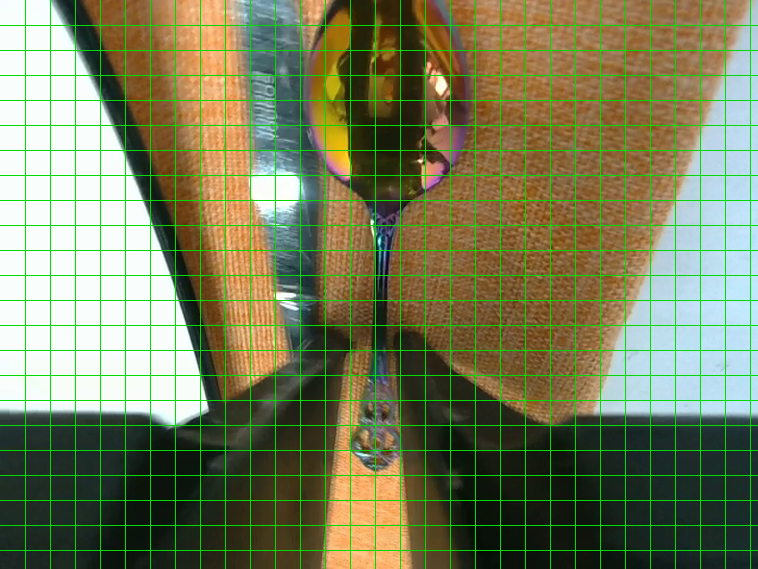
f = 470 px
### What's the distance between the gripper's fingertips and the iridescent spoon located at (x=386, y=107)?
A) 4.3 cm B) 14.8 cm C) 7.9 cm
C)

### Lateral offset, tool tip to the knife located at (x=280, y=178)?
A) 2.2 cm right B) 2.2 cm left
B)

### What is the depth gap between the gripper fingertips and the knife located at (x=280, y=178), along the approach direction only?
1.3 cm

